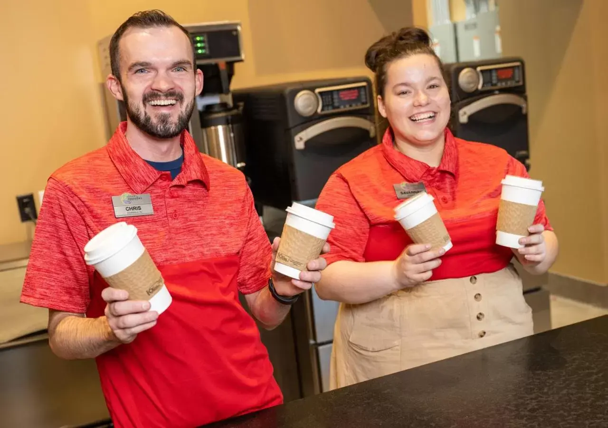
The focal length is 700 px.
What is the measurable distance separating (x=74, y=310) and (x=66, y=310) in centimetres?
1

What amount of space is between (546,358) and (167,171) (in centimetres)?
85

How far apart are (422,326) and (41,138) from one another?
1.91 m

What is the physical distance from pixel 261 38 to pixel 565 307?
2.38 meters

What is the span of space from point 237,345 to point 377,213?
0.50 m

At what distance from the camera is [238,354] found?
60.6 inches

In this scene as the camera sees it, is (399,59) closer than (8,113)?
Yes

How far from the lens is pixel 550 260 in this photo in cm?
178

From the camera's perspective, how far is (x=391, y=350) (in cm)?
178

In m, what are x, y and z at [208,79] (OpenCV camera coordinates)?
(-0.40, -0.57, 2.98)

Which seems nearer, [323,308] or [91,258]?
[91,258]

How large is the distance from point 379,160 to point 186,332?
2.38 feet

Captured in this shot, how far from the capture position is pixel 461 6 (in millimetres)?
4852

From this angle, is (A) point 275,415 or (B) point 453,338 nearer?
(A) point 275,415

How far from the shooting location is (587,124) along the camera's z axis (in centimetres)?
396

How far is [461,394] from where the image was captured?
3.82 ft

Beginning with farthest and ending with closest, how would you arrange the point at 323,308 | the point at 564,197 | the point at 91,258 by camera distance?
the point at 564,197 > the point at 323,308 > the point at 91,258

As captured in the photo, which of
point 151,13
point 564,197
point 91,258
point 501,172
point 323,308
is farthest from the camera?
point 564,197

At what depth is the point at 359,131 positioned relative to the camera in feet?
9.35

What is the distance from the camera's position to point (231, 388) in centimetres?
151

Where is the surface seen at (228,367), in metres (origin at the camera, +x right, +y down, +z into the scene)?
(-0.16, 0.33, 1.51)

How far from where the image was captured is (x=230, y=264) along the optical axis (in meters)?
1.56

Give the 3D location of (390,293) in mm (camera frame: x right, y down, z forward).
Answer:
(223, 205, 1814)
